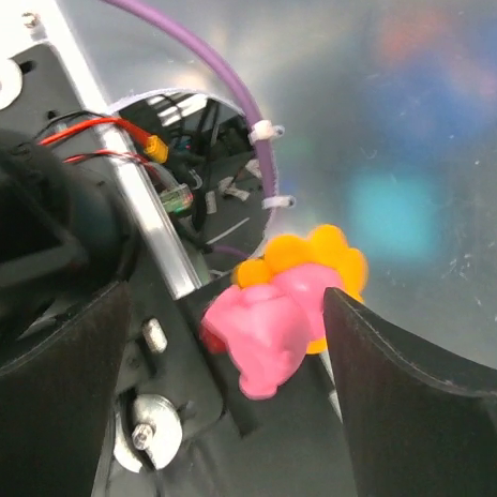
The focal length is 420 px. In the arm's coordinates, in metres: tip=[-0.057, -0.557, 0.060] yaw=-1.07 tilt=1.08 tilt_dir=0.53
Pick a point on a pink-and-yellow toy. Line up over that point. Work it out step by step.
Pink-and-yellow toy: at (267, 319)
Spot straight below the gripper: (224, 298)
Offset right in the picture ~ 0.015 m
Offset up in the picture ~ -0.007 m
Picture right, in the arm's axes = (cos(yaw), sin(yaw)) = (cos(-1.07), sin(-1.07)) = (0.480, -0.877)
Picture up, in the arm's axes = (-sin(yaw), cos(yaw)) = (0.877, 0.480)
Move = offset right * picture right + offset up * picture up = 0.015 * (0.480, -0.877) + (-0.007) * (0.877, 0.480) = (0.001, -0.017) m
Target = tip + move = (-0.057, -0.557) + (0.001, -0.017) = (-0.056, -0.574) m
Distance to move = sqrt(0.001**2 + (-0.017)**2) = 0.017 m
Already lined up (within 0.02 m)? 0.017 < 0.02, so yes
